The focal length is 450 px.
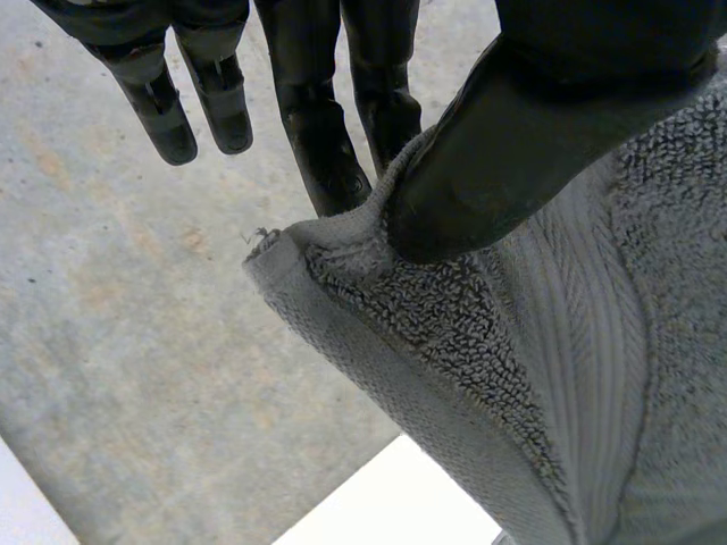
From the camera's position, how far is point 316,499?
0.630 meters

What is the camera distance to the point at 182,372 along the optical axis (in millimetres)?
603

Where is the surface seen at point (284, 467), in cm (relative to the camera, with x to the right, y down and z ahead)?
(-11.3, 26.9, 62.5)

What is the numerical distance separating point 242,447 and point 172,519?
4.80 inches

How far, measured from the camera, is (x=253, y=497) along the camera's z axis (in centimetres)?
61.0

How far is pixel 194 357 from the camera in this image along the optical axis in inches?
24.02

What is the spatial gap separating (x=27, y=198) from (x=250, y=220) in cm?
28.3

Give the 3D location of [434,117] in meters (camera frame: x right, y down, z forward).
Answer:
(0.119, -0.271, 0.758)

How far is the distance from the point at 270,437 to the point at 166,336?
201 mm

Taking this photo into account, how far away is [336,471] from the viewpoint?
644mm

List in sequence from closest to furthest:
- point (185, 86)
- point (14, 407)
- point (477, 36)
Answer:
point (14, 407) < point (185, 86) < point (477, 36)

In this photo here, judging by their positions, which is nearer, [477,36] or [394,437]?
[394,437]

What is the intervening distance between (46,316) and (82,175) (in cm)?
19.2

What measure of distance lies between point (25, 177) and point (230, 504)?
20.14 inches

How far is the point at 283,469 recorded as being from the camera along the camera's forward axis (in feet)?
2.048

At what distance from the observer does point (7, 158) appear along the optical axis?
57.5cm

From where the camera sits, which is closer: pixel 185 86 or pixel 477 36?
pixel 185 86

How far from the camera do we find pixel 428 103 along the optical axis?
29.85 inches

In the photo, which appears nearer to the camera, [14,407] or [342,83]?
[14,407]

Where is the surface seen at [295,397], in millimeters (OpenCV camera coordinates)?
(-99, 175, 641)

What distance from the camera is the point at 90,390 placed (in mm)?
571

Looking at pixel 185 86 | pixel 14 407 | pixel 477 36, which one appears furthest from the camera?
pixel 477 36

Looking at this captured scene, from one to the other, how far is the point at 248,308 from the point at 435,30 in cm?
57.9
